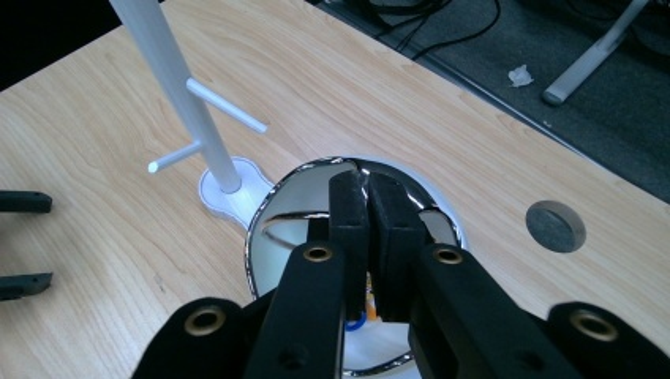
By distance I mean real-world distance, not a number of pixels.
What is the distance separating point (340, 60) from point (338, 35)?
0.04m

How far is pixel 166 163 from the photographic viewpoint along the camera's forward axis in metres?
0.22

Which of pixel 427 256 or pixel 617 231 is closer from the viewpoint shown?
pixel 427 256

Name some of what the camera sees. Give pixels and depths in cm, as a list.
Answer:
- post (169, 71): 19.3 cm
- round grey cap (555, 226): 30.9 cm

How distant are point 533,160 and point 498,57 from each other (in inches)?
45.59

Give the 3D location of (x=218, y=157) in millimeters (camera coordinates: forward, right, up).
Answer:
(268, -90, 25)

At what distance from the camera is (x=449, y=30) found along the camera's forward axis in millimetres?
1375

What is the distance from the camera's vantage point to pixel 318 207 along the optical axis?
0.26 metres

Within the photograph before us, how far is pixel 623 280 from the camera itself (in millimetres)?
274

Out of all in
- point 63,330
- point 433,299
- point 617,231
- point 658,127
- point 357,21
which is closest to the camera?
point 433,299

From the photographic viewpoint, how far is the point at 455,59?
129.9 centimetres

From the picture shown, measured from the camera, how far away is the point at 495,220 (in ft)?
0.99

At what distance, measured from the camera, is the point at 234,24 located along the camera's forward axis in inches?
17.53

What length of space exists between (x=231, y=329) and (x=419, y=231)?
44 millimetres

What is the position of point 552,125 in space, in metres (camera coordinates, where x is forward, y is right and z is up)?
(1.140, 0.728, 0.213)

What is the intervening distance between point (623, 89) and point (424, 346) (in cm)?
155.7

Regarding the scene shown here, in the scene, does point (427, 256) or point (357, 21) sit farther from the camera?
point (357, 21)

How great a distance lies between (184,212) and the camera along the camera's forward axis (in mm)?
317
